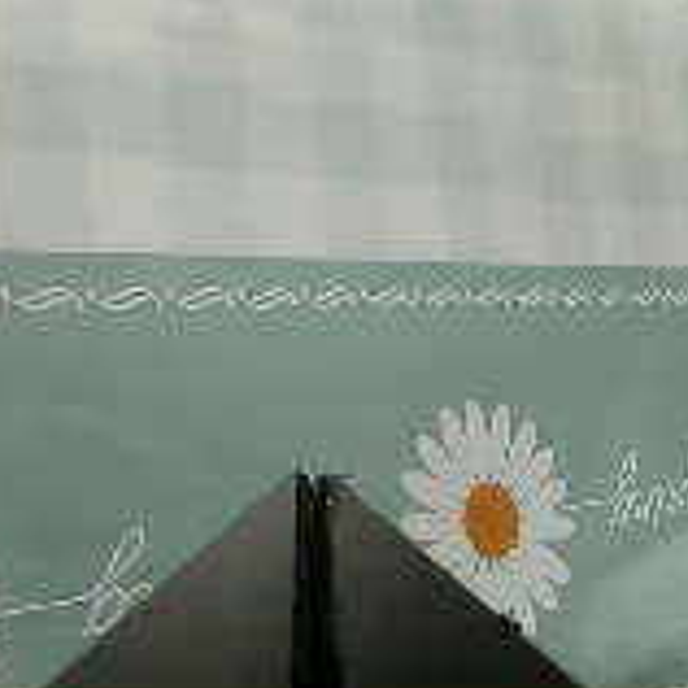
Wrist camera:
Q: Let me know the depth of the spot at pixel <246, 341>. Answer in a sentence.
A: It's 45.1 cm away.
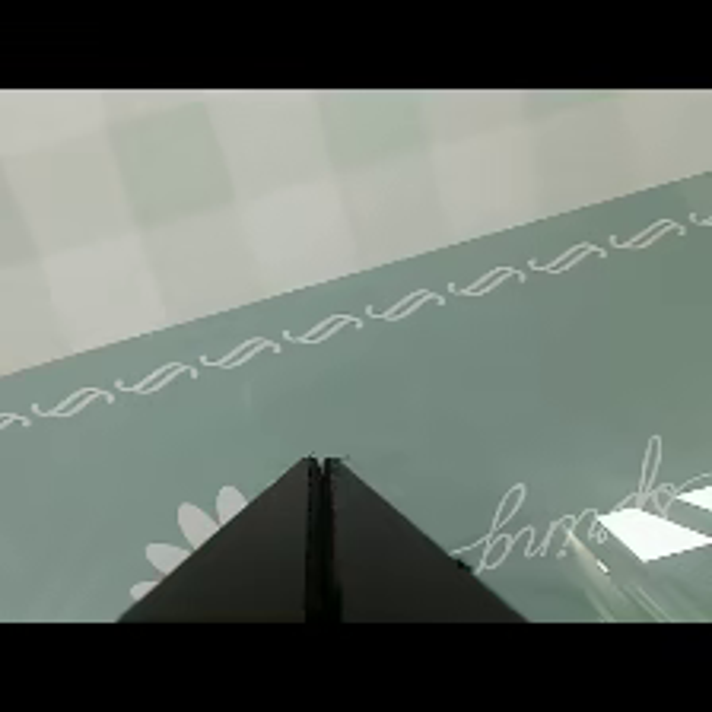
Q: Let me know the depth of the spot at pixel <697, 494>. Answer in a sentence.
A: It's 34.7 cm away.
